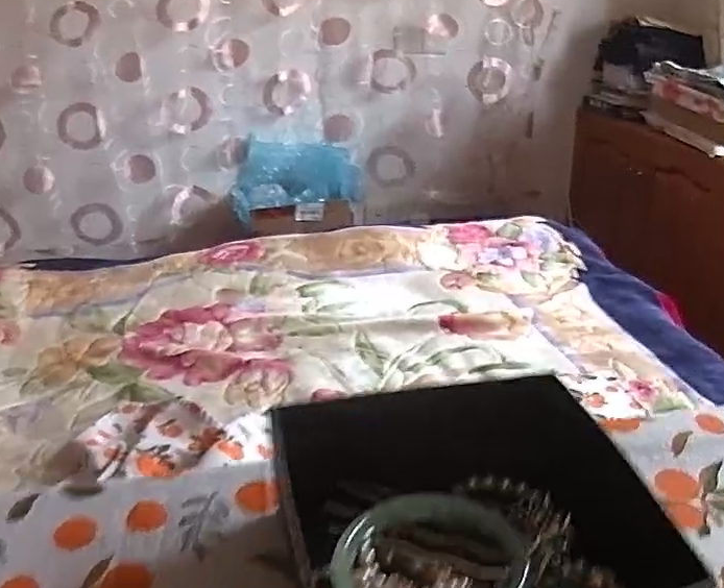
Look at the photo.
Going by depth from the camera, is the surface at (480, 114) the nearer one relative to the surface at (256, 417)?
Nope
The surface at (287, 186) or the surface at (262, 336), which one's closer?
The surface at (262, 336)
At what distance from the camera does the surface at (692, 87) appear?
1.57 metres
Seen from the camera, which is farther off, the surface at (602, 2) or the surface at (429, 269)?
The surface at (602, 2)
